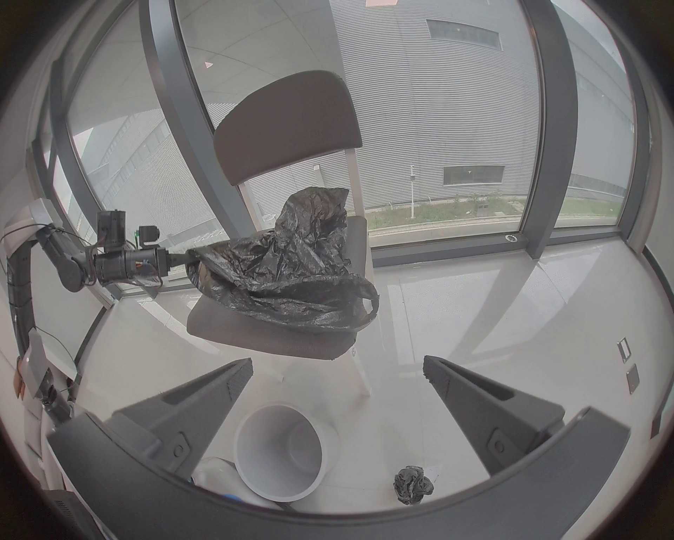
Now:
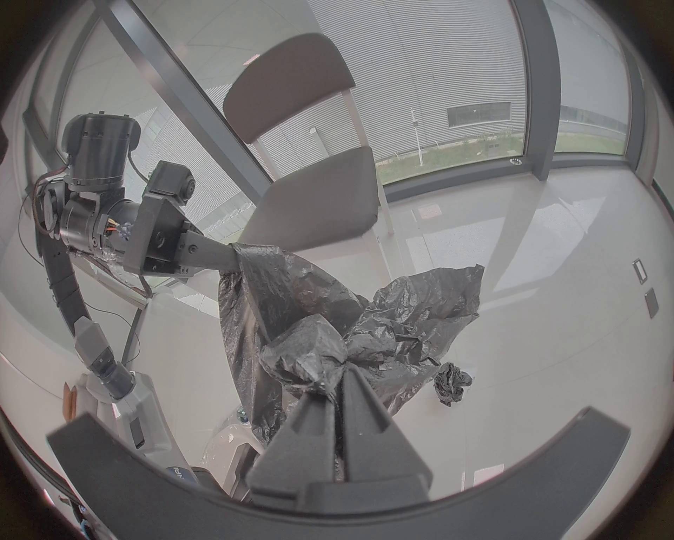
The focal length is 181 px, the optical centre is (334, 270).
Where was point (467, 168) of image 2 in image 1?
[466, 240]
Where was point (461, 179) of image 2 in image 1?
[458, 251]
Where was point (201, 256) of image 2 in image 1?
moved
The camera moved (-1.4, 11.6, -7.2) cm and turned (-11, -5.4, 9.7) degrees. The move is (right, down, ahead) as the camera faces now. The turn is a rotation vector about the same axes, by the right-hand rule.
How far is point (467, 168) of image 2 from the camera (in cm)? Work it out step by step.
In image 1: (466, 240)
Lens distortion: too large to triangulate
Depth: about 68.2 cm
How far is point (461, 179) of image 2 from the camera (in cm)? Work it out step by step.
In image 1: (458, 251)
Lens distortion: too large to triangulate
Depth: about 69.6 cm
